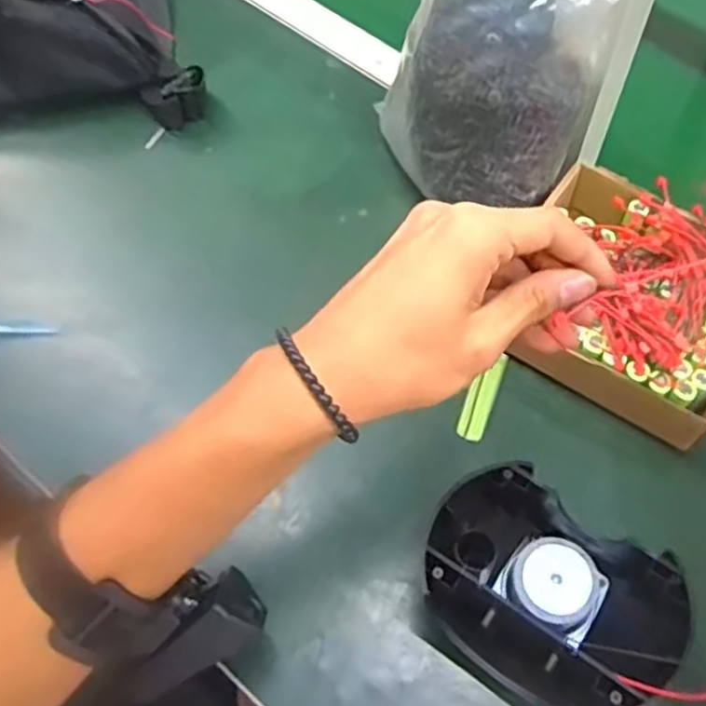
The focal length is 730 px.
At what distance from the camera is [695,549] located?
43.9 centimetres

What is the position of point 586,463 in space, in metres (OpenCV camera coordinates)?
(0.157, 0.074, 0.477)

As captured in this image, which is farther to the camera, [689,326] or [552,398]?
[552,398]

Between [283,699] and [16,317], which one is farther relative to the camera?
[16,317]

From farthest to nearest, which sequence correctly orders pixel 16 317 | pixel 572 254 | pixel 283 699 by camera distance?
pixel 16 317 → pixel 283 699 → pixel 572 254

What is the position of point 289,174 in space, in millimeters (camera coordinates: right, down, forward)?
(-48, -139, 567)

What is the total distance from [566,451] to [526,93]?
0.232m

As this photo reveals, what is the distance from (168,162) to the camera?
0.579 metres

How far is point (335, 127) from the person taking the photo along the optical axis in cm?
59.5

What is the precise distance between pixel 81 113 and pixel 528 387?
40.9cm

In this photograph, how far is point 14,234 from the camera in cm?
54.4

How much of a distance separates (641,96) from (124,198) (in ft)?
2.257

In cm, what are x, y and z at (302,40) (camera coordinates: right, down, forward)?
(-4.3, -27.7, 64.3)

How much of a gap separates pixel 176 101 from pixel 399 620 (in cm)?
41.3

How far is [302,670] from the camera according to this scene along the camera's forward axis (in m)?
0.405

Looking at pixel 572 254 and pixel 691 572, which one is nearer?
pixel 572 254

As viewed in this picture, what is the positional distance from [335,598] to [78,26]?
466 millimetres

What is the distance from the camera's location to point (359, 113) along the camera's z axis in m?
0.599

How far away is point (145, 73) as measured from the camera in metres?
0.594

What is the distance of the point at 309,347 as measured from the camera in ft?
0.961

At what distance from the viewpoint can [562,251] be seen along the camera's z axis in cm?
30.8

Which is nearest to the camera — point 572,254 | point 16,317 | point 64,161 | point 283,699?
point 572,254

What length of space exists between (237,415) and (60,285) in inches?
11.06
